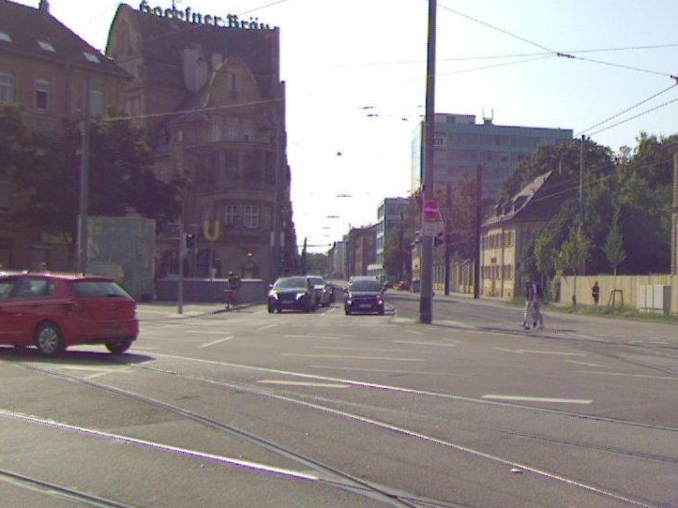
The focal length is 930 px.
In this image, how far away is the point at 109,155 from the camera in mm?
59666

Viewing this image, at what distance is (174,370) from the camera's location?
1409 cm

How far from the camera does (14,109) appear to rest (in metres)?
56.2

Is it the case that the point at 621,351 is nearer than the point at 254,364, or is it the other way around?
the point at 254,364

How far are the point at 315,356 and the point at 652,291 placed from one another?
30786 mm

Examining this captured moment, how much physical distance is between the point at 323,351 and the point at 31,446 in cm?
954

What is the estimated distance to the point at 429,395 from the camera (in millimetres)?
11157

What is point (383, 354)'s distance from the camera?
1658 centimetres

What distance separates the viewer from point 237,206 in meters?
79.3

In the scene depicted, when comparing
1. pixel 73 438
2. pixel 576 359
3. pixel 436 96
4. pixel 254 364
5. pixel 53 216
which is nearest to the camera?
pixel 73 438

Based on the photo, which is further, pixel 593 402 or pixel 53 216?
pixel 53 216

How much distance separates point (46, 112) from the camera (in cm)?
6834

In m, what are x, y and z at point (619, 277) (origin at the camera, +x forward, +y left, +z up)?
(58.54, -18.23, -1.51)

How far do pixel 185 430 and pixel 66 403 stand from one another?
2.40m

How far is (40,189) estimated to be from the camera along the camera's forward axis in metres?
58.9

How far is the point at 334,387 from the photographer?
12.1m

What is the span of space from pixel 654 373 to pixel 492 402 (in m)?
4.78

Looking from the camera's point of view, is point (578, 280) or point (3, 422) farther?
point (578, 280)

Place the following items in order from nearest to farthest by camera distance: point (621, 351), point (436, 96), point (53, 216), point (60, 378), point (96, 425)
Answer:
point (96, 425)
point (60, 378)
point (621, 351)
point (436, 96)
point (53, 216)

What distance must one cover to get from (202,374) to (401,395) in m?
3.56

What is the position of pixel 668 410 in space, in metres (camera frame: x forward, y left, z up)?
(9.82, -3.63, -1.67)

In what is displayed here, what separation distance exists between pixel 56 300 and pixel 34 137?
4380 centimetres

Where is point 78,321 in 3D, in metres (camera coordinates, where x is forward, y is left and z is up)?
(16.71, 4.33, -1.13)
